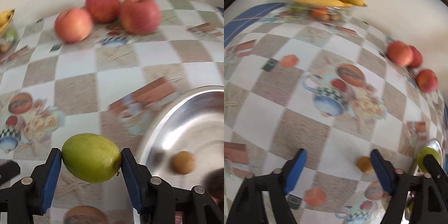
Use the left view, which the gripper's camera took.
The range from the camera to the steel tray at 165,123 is 6.1 inches.
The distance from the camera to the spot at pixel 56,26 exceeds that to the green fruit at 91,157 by 5.2 inches.
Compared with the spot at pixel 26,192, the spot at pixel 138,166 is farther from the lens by 1.4 inches.
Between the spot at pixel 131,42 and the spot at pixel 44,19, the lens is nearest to the spot at pixel 131,42.
